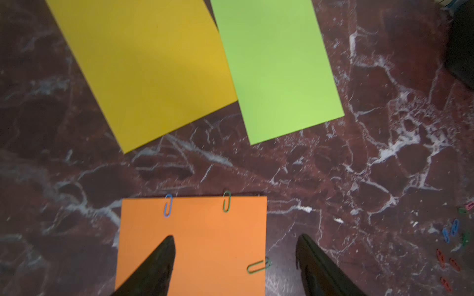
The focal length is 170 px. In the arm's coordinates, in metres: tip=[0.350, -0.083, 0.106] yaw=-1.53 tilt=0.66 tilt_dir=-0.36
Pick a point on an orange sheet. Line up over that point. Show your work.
Orange sheet: pixel (219, 239)
Spot straight below the gripper: (212, 207)
Offset right in the picture: about 0.008 m
Offset up in the picture: about -0.032 m
Picture right, in the arm's axes = (cos(yaw), sin(yaw)) = (cos(-1.53), sin(-1.53)) = (0.041, -0.999)
Picture up, in the arm's axes = (-sin(yaw), cos(yaw)) = (0.999, 0.041)
Move = offset right * picture right + offset up * picture up = 0.008 * (0.041, -0.999) + (-0.032) * (0.999, 0.041) = (-0.032, -0.009) m
Goal = tip + move = (0.350, -0.083) + (-0.032, -0.009) = (0.318, -0.092) m
Distance to move = sqrt((-0.032)^2 + (-0.009)^2) = 0.033 m
Lined up before moving (within 0.02 m)? 0.033 >= 0.02, so no
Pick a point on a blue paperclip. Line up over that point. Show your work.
Blue paperclip: pixel (168, 195)
Spot straight below the gripper: (212, 207)
Offset right in the picture: about -0.045 m
Offset up in the picture: about 0.014 m
Picture right, in the arm's axes = (cos(yaw), sin(yaw)) = (cos(-1.53), sin(-1.53)) = (0.041, -0.999)
Picture up, in the arm's axes = (-sin(yaw), cos(yaw)) = (0.999, 0.041)
Move = offset right * picture right + offset up * picture up = -0.045 * (0.041, -0.999) + 0.014 * (0.999, 0.041) = (0.012, 0.046) m
Goal = tip + move = (0.350, -0.083) + (0.012, 0.046) = (0.362, -0.037) m
Distance to move = sqrt(0.012^2 + 0.046^2) = 0.048 m
Lined up before moving (within 0.02 m)? 0.048 >= 0.02, so no
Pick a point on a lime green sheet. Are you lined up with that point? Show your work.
Lime green sheet: pixel (270, 34)
Spot straight below the gripper: (212, 207)
Offset right in the picture: about 0.072 m
Offset up in the picture: about 0.204 m
Picture right, in the arm's axes = (cos(yaw), sin(yaw)) = (cos(-1.53), sin(-1.53)) = (0.041, -0.999)
Picture up, in the arm's axes = (-sin(yaw), cos(yaw)) = (0.999, 0.041)
Move = offset right * picture right + offset up * picture up = 0.072 * (0.041, -0.999) + 0.204 * (0.999, 0.041) = (0.207, -0.064) m
Goal = tip + move = (0.350, -0.083) + (0.207, -0.064) = (0.557, -0.147) m
Distance to move = sqrt(0.207^2 + (-0.064)^2) = 0.217 m
Lined up (within 0.02 m)? 0.217 >= 0.02, so no
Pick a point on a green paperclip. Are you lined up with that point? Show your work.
Green paperclip: pixel (267, 260)
Spot straight below the gripper: (212, 207)
Offset right in the picture: about 0.065 m
Offset up in the picture: about -0.060 m
Picture right, in the arm's axes = (cos(yaw), sin(yaw)) = (cos(-1.53), sin(-1.53)) = (0.041, -0.999)
Picture up, in the arm's axes = (-sin(yaw), cos(yaw)) = (0.999, 0.041)
Move = offset right * picture right + offset up * picture up = 0.065 * (0.041, -0.999) + (-0.060) * (0.999, 0.041) = (-0.057, -0.067) m
Goal = tip + move = (0.350, -0.083) + (-0.057, -0.067) = (0.293, -0.150) m
Distance to move = sqrt((-0.057)^2 + (-0.067)^2) = 0.088 m
Lined up (within 0.02 m)? 0.088 >= 0.02, so no
